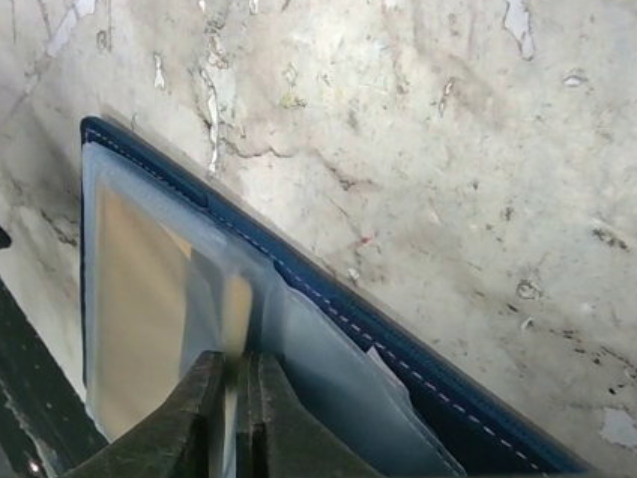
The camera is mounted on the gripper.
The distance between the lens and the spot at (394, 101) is 0.111 m.
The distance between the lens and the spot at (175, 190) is 0.162 m.
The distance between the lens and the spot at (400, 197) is 0.114 m.
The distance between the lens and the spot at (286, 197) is 0.136 m.
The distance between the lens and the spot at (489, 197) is 0.102 m.
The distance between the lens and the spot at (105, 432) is 0.210 m.
